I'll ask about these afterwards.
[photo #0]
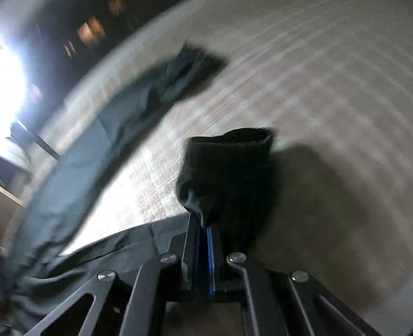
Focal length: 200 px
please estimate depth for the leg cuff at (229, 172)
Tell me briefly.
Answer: Maybe 13.4 centimetres.
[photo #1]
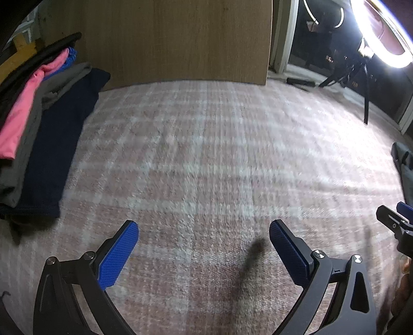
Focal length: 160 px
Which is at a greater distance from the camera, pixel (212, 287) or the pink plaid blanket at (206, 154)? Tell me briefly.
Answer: The pink plaid blanket at (206, 154) is the more distant one.
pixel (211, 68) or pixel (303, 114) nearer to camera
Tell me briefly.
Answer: Pixel (303, 114) is closer.
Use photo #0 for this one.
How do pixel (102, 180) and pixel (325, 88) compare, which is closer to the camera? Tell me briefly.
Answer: Pixel (325, 88) is nearer the lens.
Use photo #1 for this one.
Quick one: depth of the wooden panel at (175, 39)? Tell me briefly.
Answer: That's 19.9 centimetres.
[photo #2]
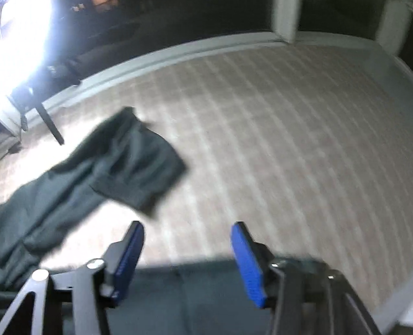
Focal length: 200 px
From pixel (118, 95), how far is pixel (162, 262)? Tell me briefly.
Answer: Estimated: 37.3 centimetres.
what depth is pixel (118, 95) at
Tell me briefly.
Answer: Roughly 41.2 centimetres from the viewpoint.
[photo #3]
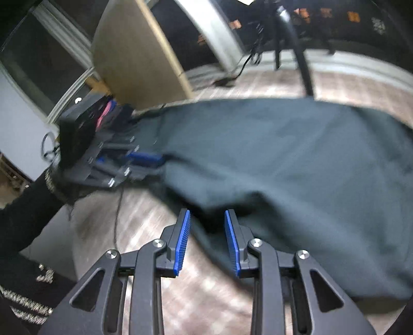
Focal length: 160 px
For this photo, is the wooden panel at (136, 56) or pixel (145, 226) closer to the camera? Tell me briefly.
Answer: Pixel (145, 226) sits closer.
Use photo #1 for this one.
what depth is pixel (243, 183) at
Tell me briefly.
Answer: It's 14.0 centimetres away.
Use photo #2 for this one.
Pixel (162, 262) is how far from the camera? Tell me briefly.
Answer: Roughly 24.3 centimetres from the viewpoint.
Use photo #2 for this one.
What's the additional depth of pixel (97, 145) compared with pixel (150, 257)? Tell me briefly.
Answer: It's 6.7 centimetres farther away.
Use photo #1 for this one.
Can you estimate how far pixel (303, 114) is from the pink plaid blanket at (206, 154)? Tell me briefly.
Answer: Straight line: 18.7 centimetres.
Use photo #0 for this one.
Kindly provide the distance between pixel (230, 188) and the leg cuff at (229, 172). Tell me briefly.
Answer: About 1.0 centimetres.
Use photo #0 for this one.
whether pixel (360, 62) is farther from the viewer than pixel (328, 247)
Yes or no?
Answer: Yes.
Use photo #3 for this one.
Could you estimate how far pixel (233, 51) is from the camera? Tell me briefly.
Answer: Around 33.4 centimetres.
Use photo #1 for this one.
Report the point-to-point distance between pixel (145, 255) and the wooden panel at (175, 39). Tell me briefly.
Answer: Somewhere around 31.4 centimetres.
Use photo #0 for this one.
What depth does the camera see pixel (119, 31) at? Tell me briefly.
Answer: The depth is 41.5 centimetres.
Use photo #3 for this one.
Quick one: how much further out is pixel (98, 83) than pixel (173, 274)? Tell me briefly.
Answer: Pixel (98, 83) sits 54.9 centimetres further back.
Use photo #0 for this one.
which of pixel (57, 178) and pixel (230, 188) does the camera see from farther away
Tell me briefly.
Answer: I'd go with pixel (57, 178).
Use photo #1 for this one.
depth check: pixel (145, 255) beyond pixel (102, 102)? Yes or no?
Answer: No.
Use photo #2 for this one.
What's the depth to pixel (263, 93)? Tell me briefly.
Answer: Roughly 38.4 centimetres from the viewpoint.
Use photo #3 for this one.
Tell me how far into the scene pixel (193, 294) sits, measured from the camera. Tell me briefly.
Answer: Looks like 14.2 centimetres.
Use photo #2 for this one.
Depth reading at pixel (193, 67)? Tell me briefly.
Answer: That's 43.5 centimetres.
